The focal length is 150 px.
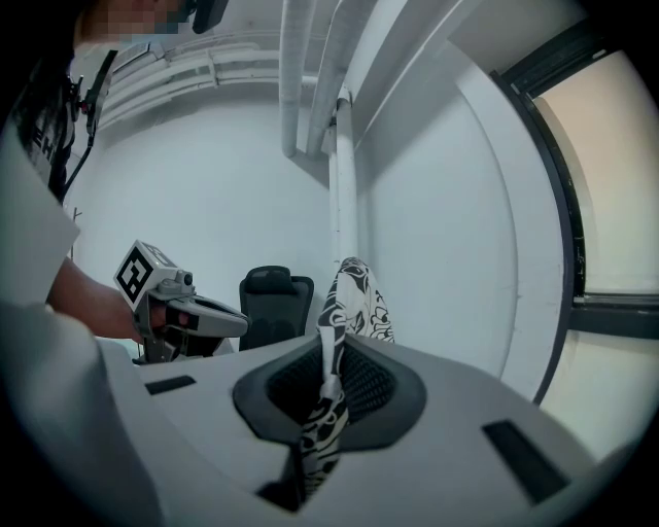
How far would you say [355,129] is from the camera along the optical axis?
91.0cm

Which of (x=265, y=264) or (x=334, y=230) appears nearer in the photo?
(x=334, y=230)

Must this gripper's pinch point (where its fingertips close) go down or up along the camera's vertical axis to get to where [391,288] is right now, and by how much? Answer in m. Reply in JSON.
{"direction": "down", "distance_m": 0.092}

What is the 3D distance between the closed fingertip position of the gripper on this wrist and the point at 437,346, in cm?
55.2

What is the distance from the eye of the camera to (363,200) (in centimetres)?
100.4

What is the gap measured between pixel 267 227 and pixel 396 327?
3.589ft

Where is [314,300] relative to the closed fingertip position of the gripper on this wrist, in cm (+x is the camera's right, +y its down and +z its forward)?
(-13.9, 27.4, 110.9)

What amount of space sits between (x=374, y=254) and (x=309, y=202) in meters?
0.700

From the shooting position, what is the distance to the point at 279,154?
116.2 centimetres

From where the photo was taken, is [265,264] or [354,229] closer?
[354,229]

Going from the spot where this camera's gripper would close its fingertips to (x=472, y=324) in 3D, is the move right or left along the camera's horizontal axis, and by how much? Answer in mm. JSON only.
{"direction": "right", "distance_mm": 392}

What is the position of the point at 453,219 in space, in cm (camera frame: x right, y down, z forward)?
(36.2, -11.9, 39.0)

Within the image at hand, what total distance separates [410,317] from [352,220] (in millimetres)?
494

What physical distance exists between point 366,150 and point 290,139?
58.6 cm

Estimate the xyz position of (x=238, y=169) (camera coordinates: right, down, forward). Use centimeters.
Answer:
(-78.9, -75.4, 107.5)

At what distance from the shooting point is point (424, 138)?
0.442m

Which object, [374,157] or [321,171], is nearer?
[374,157]

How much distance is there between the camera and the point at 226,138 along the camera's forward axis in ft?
3.405

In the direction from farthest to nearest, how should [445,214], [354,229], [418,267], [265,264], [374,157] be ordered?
[265,264] → [374,157] → [354,229] → [418,267] → [445,214]

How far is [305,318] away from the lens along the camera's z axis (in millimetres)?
921

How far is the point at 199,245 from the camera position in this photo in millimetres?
991

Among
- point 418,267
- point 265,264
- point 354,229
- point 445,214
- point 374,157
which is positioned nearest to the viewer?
point 445,214

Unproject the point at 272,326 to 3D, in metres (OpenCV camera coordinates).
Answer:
(-0.386, 0.432, 0.909)

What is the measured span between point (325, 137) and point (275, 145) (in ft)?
1.551

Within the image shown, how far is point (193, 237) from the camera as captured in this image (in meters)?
0.978

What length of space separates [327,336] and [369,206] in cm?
95.6

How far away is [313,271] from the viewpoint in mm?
1220
